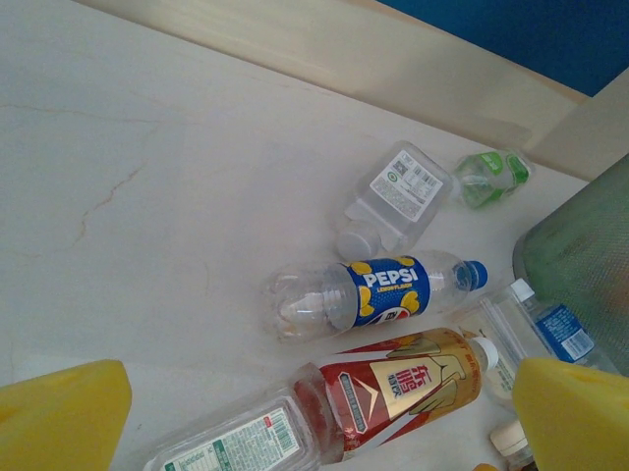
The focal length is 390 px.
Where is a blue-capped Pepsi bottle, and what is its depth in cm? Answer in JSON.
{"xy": [378, 294], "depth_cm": 31.3}
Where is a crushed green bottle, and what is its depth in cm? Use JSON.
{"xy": [491, 177], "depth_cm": 48.3}
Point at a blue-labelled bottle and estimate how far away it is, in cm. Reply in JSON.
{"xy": [550, 329], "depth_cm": 37.3}
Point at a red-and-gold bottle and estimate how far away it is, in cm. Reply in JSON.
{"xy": [393, 388], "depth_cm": 26.4}
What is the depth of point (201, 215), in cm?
35.7
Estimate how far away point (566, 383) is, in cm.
7.6
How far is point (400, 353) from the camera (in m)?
0.286
